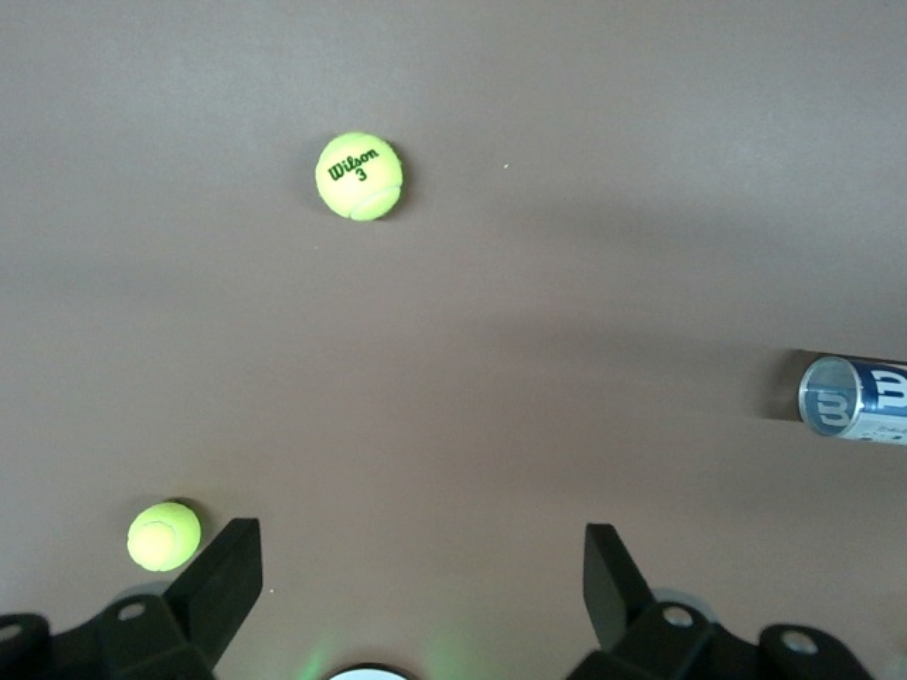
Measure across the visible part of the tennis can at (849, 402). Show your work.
Actual size ≈ 7.3 cm
Endpoints: (846, 438), (855, 357)
Size in the image = √((855 − 846)² + (438 − 357)²) = 81 px
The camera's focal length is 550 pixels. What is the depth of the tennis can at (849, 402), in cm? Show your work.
Depth = focal length × actual size / size in the image = 550 × 7.3 / 81 = 49.6 cm
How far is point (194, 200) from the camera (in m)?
0.484
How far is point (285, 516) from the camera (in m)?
0.596
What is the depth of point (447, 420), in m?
0.557
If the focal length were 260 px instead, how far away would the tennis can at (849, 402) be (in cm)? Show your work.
Depth = focal length × actual size / size in the image = 260 × 7.3 / 81 = 23.4 cm
